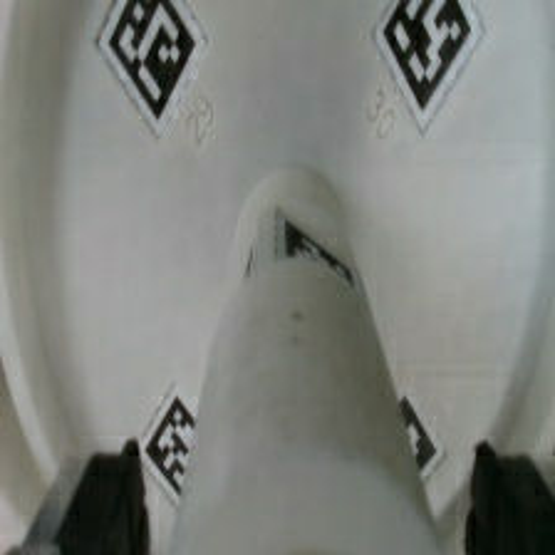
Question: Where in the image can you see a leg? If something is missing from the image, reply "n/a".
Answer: (303, 348)

